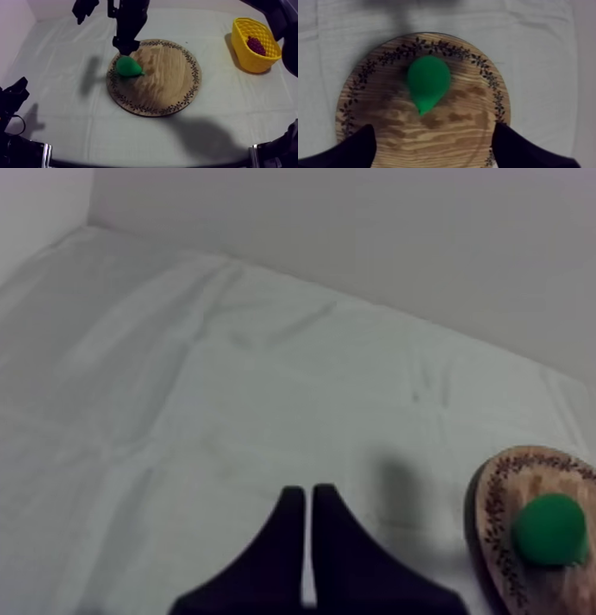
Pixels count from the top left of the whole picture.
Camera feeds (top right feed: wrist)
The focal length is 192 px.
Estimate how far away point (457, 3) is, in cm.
29.9
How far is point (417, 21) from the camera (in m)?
0.29
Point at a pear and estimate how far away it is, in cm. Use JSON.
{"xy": [428, 83], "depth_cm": 25.1}
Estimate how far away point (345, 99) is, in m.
0.27
